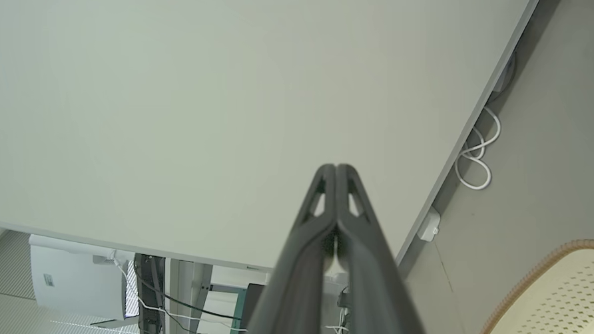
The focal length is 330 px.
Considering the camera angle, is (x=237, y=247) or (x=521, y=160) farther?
(x=237, y=247)

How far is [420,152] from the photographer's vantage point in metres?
0.78

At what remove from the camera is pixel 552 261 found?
1.189 ft

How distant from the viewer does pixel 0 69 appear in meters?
0.72

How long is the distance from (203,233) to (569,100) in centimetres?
92.1

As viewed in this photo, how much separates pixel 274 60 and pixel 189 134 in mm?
265

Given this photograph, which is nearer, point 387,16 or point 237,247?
point 387,16

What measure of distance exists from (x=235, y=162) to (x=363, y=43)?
0.41 metres

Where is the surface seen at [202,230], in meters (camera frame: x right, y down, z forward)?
(-0.259, 0.175, 0.938)

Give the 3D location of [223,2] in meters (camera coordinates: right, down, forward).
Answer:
(-0.140, -0.312, 0.627)

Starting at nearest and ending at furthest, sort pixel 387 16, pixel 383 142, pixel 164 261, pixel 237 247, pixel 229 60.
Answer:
pixel 387 16 < pixel 229 60 < pixel 383 142 < pixel 237 247 < pixel 164 261

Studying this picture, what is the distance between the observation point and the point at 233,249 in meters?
0.97

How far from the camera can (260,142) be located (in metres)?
0.78

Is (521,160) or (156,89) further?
(156,89)

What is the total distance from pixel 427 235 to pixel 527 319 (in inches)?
19.80

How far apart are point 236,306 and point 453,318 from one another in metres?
1.83

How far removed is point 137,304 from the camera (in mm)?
1418

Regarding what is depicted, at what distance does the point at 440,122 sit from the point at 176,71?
597mm

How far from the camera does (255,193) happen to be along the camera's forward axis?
86.4 centimetres

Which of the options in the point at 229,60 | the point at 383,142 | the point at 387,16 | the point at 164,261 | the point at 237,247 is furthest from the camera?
the point at 164,261

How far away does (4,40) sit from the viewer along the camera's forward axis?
68.6 cm

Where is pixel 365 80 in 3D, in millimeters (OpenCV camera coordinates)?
(147, -190, 692)

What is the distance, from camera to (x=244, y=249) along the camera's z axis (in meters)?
0.97
